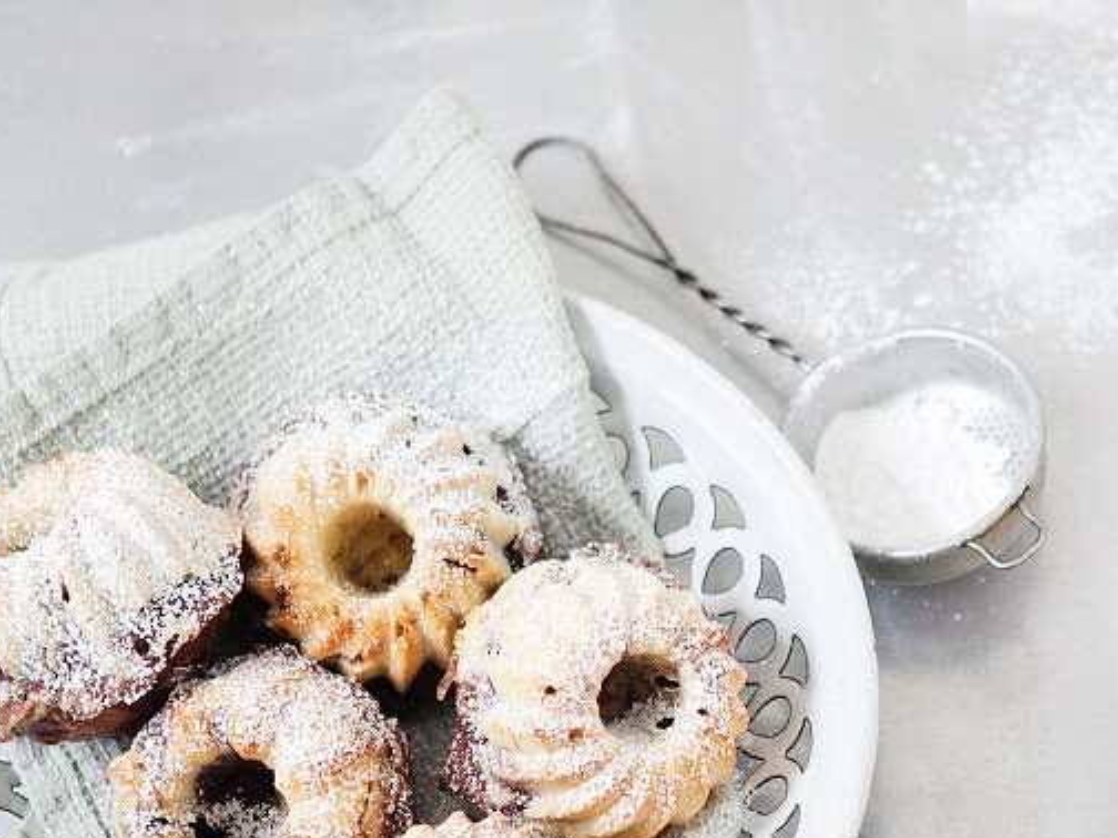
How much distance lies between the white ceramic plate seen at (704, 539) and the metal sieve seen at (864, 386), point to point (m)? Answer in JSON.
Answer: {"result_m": 0.067}
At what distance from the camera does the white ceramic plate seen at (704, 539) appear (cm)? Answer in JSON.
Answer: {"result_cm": 90.0}
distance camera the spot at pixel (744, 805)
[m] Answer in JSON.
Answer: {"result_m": 0.873}
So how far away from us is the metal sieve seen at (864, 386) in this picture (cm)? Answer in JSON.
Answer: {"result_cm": 93.1}
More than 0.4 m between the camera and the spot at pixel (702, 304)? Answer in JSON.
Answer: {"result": true}
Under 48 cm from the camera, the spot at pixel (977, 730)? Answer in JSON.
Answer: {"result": false}
